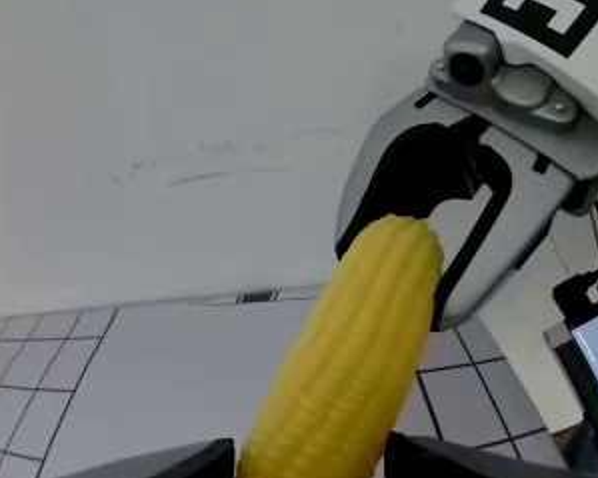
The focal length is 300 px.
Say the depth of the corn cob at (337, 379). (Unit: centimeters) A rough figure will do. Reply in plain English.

The z-distance from the camera to the corn cob at (337, 379) is 9 centimeters.

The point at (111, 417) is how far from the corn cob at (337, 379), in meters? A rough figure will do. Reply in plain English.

In the real scene, the corn cob at (337, 379) and the point at (111, 417) are separated by 0.21 meters, point to point.

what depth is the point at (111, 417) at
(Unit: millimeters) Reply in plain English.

The point at (111, 417) is at a depth of 189 millimeters.

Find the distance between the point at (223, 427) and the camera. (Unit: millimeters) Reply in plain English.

The point at (223, 427) is at a depth of 182 millimeters.

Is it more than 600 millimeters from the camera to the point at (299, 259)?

no

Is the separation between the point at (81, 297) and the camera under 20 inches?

yes

